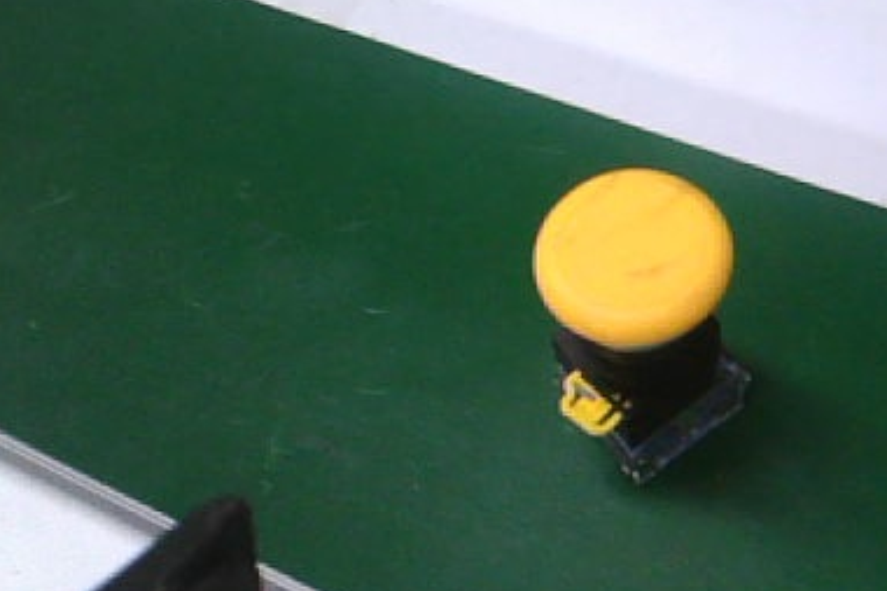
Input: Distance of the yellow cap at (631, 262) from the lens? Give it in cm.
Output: Approx. 20.1 centimeters
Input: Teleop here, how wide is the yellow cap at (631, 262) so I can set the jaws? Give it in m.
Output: Approx. 0.035 meters
